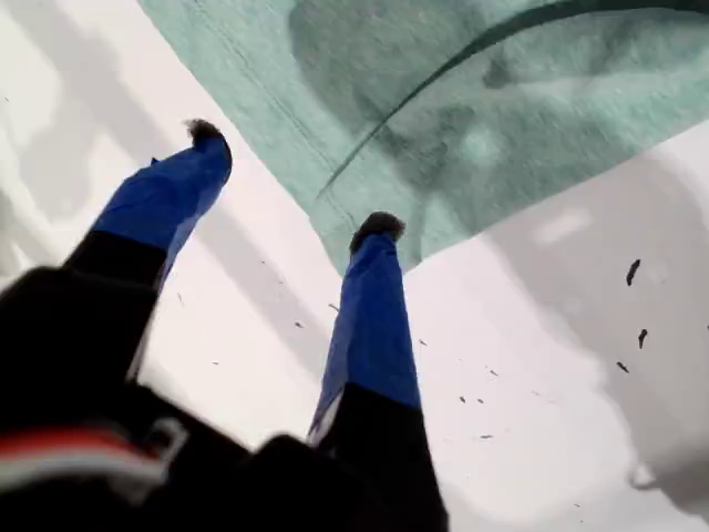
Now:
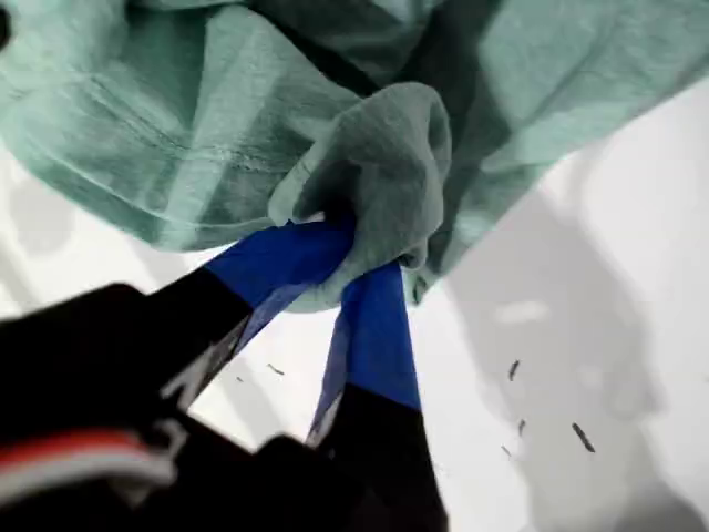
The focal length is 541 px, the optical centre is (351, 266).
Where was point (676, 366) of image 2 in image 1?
out of view
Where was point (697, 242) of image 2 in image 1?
out of view
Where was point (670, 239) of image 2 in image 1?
out of view
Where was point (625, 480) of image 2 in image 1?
out of view
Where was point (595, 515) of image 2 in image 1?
out of view
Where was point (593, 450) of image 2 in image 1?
out of view
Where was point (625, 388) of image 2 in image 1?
out of view
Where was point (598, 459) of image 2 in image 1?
out of view
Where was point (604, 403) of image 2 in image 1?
out of view
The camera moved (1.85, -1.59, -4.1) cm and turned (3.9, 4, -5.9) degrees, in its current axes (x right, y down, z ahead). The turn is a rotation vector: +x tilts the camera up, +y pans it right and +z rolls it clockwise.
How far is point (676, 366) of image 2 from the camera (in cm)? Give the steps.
In image 1: out of view, so can't triangulate
Depth ≈ 20.5 cm
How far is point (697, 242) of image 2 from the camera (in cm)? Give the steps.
In image 1: out of view, so can't triangulate
Depth ≈ 18.1 cm
